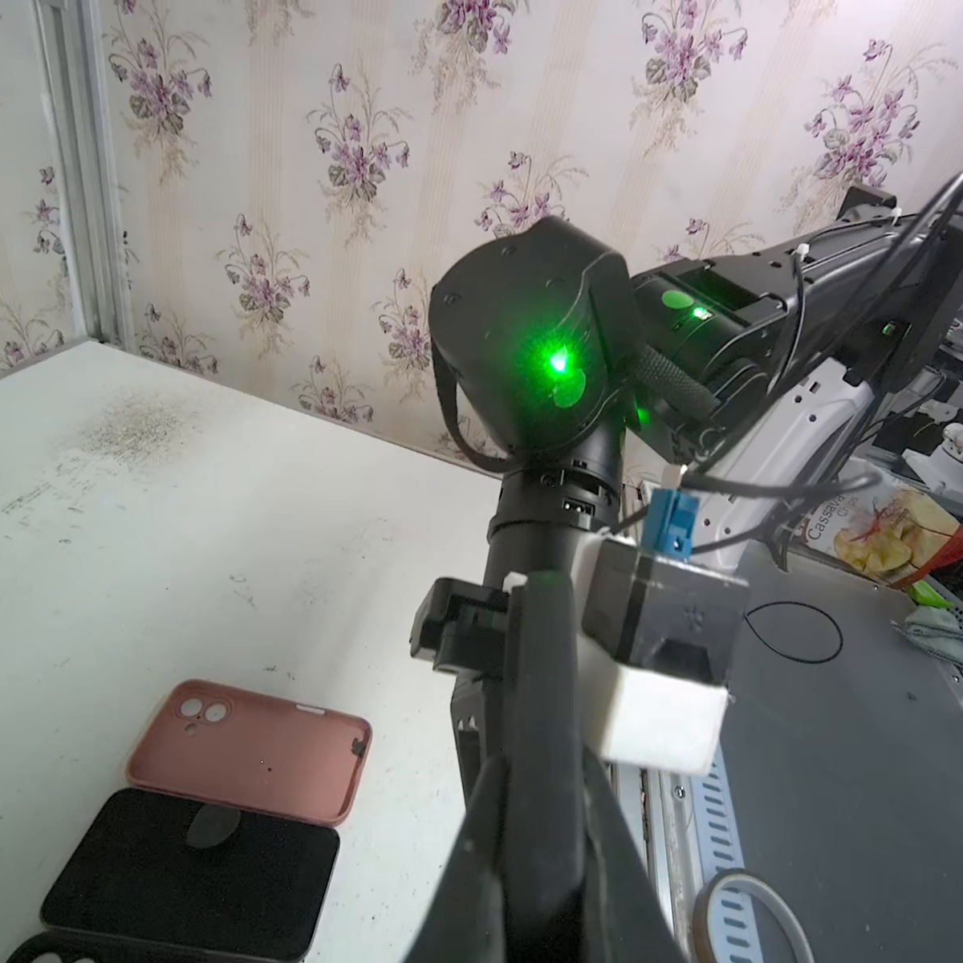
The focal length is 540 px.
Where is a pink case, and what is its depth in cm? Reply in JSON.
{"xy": [279, 757], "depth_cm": 39.8}
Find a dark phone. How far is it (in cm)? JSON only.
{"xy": [183, 874], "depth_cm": 32.7}
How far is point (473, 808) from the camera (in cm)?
8.0
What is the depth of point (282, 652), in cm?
46.5
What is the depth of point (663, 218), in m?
0.669
